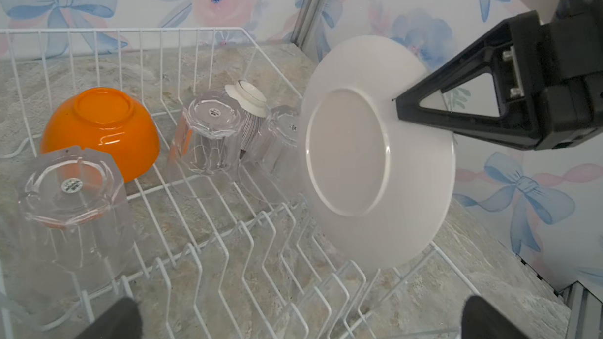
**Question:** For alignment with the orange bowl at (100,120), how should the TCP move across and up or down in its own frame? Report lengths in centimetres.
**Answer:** 20.2 centimetres left and 5.9 centimetres down.

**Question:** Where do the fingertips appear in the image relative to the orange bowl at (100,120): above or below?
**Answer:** Below.

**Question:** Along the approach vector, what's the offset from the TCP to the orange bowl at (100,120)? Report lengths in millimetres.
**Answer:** 245 millimetres.

